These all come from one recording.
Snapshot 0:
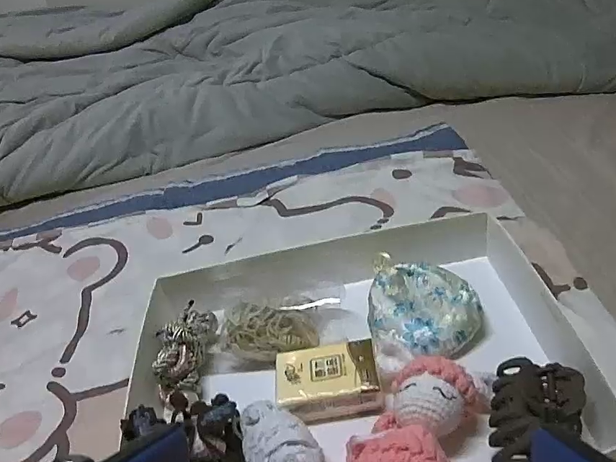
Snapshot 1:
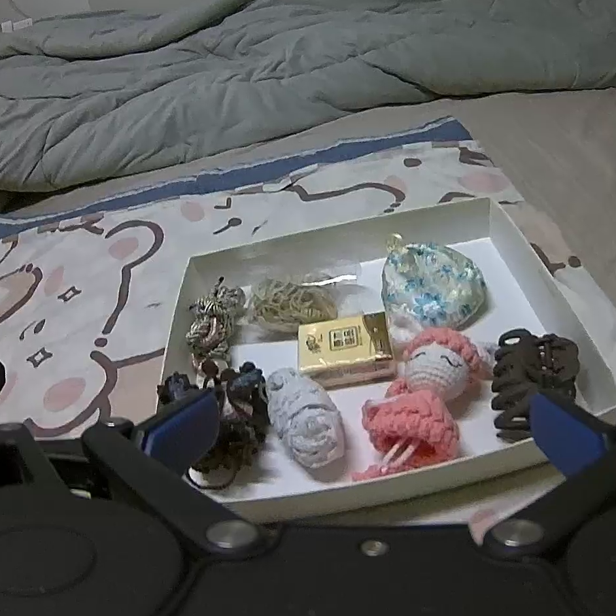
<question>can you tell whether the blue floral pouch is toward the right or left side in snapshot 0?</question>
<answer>Right</answer>
